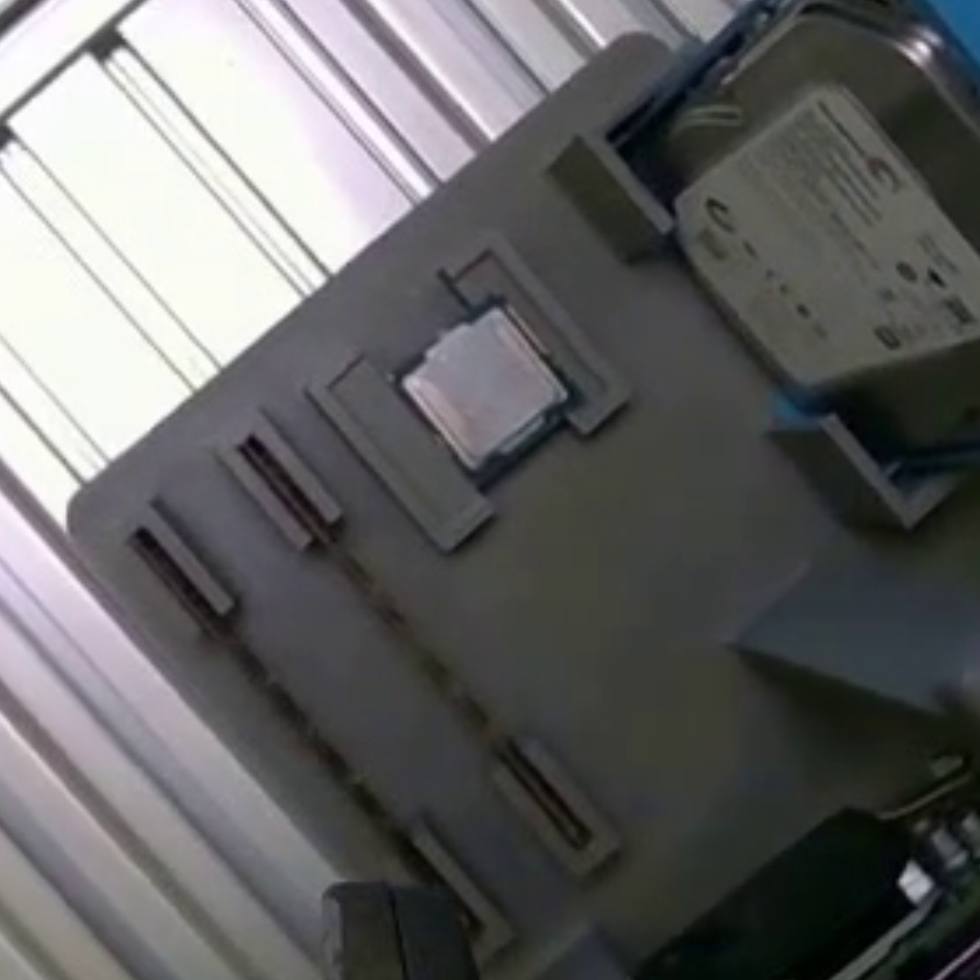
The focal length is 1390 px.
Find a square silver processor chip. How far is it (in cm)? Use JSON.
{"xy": [488, 390], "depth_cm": 35.7}
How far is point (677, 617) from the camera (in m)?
0.369
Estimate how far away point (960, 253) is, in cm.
25.6
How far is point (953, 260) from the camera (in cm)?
25.8
